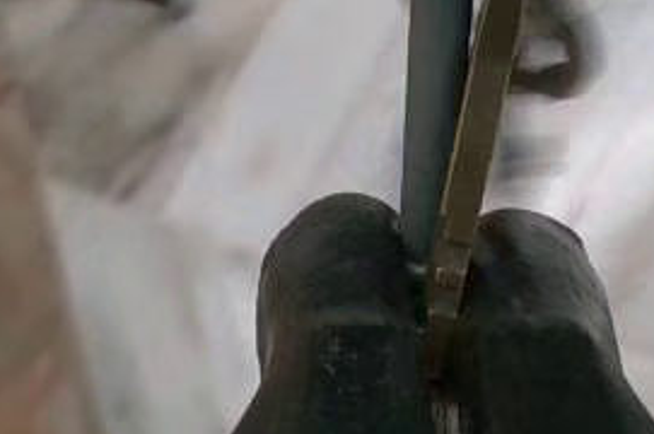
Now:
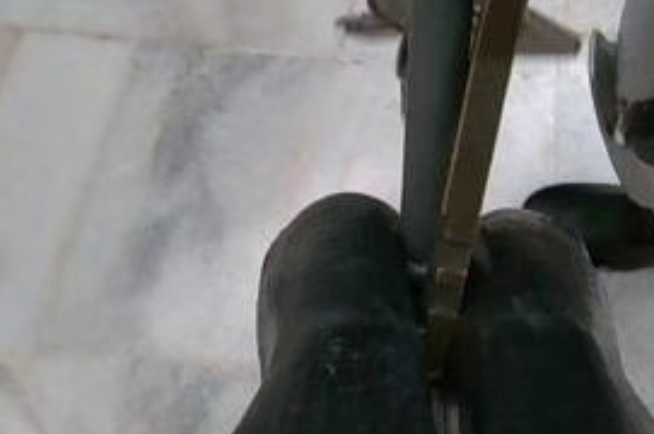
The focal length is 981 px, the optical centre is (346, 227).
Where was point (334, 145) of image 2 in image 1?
[621, 91]
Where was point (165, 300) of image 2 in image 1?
hidden
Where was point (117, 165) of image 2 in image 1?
[393, 77]
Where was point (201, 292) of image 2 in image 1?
hidden
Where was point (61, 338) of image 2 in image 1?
hidden
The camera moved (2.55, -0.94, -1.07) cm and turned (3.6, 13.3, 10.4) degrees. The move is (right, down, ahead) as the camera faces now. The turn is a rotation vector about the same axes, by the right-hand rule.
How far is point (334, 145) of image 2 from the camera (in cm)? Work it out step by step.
In image 1: (621, 91)
Lens distortion: small
With the camera's turn undone = (621, 91) rotated by (-3.6, -13.3, -10.4) degrees = (364, 132)
Parallax in x = 364 - 334 = 30 px
Pixels from centre = 364 - 346 = 18 px
Depth = (focal length × move right - pixels from centre × move ahead) / parallax = (981 × 2.55 - 18 × (-1.07)) / 30 = (2501.55 - (-19.26)) / 30 = 2520.81 / 30 = 84.0 cm
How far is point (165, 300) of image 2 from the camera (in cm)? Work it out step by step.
In image 1: hidden, so can't triangulate
Estimated depth ≈ 82.1 cm
